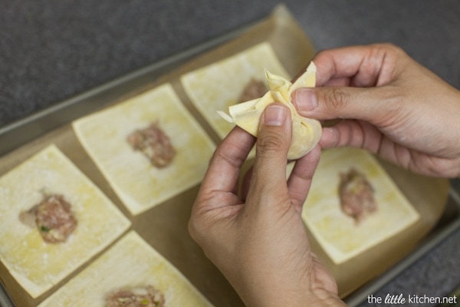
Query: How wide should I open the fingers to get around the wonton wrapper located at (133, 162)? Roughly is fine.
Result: Roughly 0.09 metres.
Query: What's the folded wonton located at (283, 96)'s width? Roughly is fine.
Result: Around 0.06 metres, I'd say.
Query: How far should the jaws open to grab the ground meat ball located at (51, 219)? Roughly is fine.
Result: About 0.03 metres, judging by the image.
